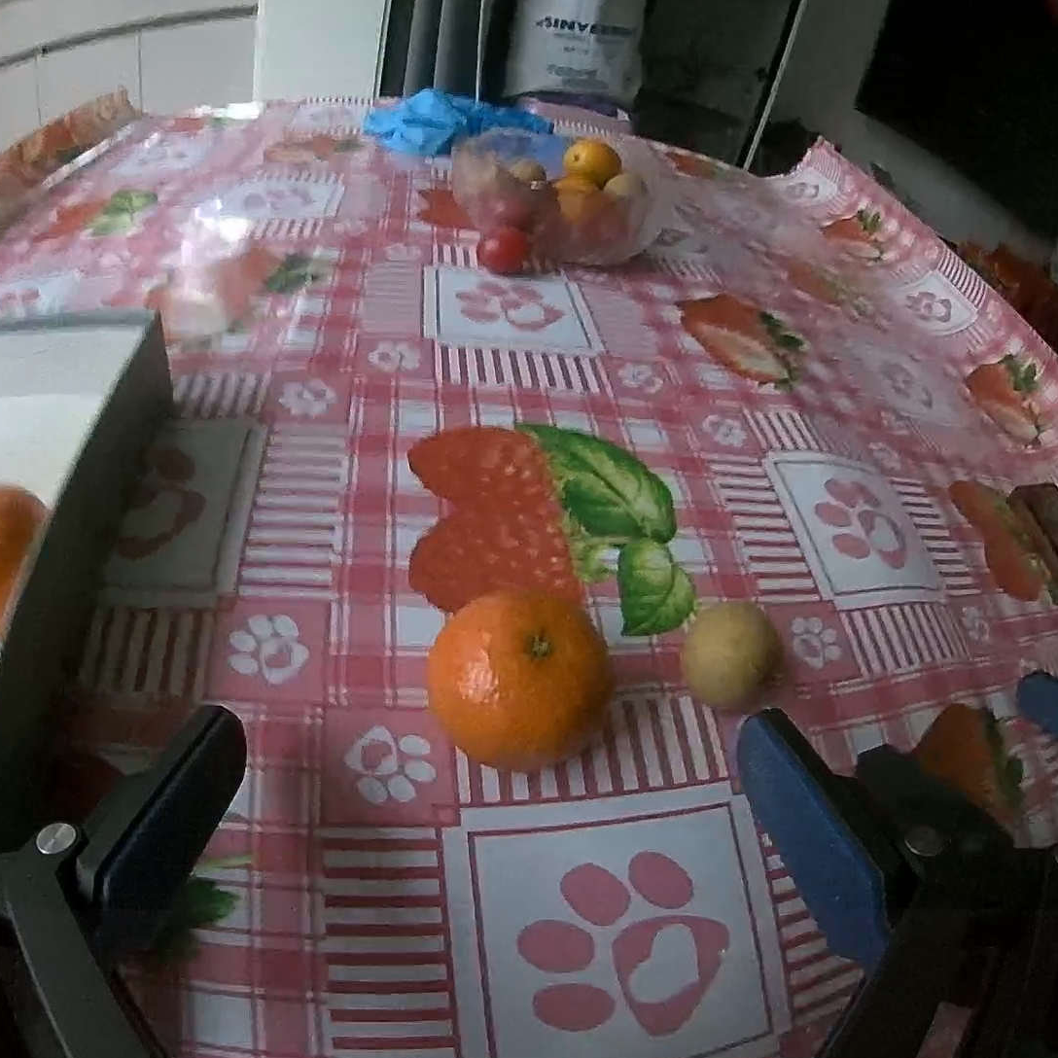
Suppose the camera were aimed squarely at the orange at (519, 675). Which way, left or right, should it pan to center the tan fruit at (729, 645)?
Right.
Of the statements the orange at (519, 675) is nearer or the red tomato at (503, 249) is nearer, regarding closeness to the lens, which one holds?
The orange is nearer.
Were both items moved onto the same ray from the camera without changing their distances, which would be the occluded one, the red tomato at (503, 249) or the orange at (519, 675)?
The red tomato.
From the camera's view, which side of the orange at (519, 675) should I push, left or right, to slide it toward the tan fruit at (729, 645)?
Left.
